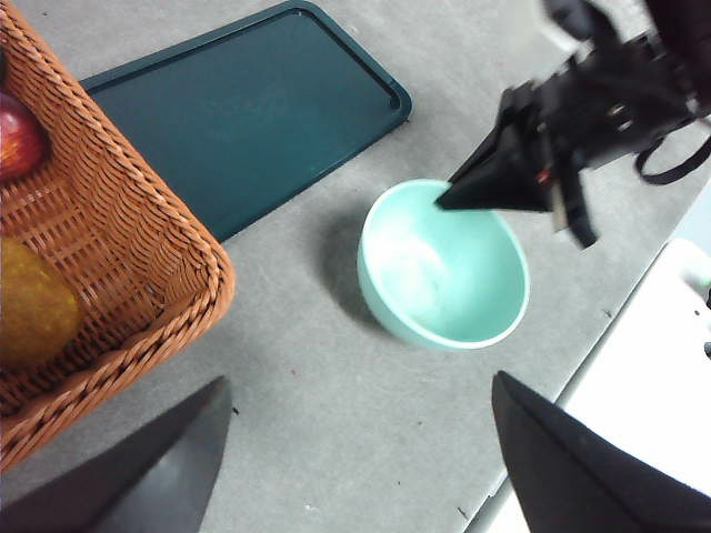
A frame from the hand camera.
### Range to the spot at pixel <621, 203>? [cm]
51.1 cm.

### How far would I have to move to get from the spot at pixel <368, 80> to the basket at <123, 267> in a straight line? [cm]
28.2 cm.

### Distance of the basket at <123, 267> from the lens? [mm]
325 mm.

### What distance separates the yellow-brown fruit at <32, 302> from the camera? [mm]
255 mm.

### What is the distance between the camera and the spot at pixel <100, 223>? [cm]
32.6 cm.

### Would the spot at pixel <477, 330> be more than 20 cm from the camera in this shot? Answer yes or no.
Yes.

